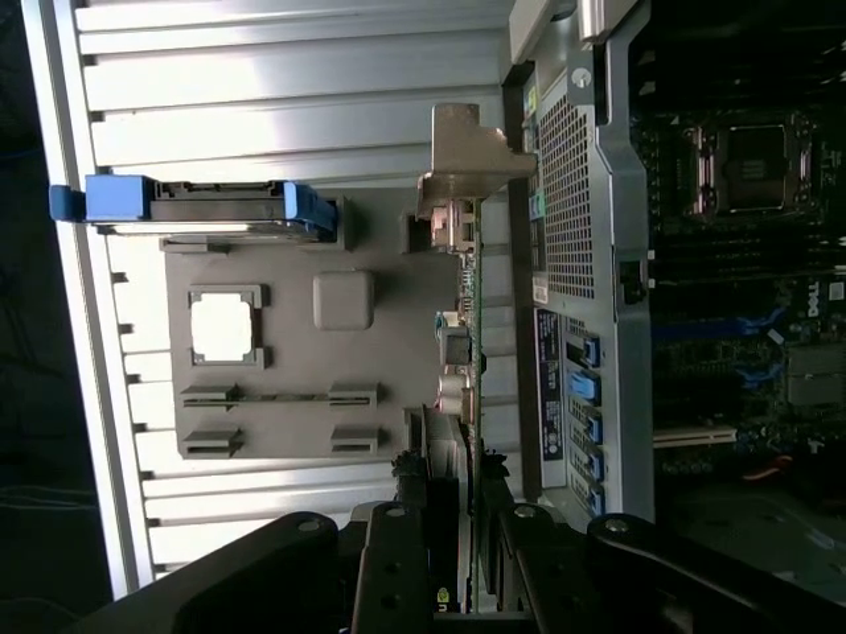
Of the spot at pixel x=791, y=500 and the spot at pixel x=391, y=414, the spot at pixel x=391, y=414 is lower.
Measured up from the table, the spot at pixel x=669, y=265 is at two centimetres.
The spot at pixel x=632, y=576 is thirty-one centimetres above the table.
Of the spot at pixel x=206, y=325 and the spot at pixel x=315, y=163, the spot at pixel x=315, y=163 is lower.
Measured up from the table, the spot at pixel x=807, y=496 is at seven centimetres.
